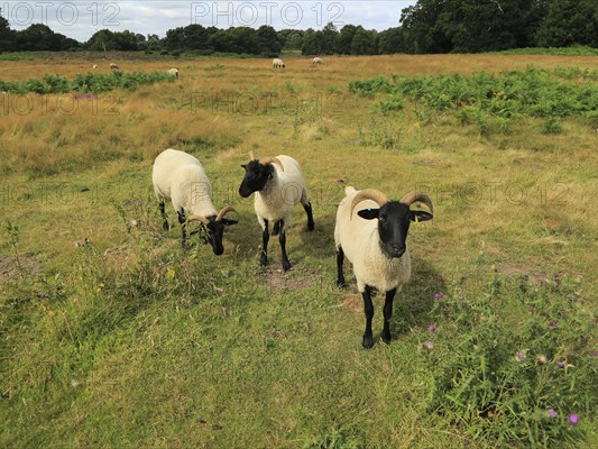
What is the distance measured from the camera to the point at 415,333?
189 inches

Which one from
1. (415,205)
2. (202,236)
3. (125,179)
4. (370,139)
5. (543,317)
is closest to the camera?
(543,317)

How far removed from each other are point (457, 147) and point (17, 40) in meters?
89.8

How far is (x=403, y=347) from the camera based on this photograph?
4698 millimetres

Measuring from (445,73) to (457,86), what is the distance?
764 centimetres

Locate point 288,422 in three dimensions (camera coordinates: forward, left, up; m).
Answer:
(3.76, 0.10, -1.91)

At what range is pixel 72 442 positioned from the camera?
11.7ft

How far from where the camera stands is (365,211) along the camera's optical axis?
4.38 metres

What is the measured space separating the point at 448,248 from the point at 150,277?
503 centimetres

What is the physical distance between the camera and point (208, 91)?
20.7 m

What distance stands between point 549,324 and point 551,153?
396 inches

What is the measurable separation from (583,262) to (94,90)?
21618 mm

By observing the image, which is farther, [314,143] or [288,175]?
[314,143]

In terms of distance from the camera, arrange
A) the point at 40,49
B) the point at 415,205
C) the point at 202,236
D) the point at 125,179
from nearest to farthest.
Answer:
the point at 202,236, the point at 415,205, the point at 125,179, the point at 40,49

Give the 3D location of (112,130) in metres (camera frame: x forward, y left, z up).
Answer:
(13.04, 6.22, 3.13)

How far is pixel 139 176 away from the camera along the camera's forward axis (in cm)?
1086

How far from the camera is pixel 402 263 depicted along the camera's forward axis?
4545mm

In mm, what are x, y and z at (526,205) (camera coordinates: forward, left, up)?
(8322, -4885, 397)

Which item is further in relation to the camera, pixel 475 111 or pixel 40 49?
pixel 40 49

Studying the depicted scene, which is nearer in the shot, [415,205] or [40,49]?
[415,205]

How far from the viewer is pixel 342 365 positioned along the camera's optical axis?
4459 millimetres

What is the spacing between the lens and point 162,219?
311 inches

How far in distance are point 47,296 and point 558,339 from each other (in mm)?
5914
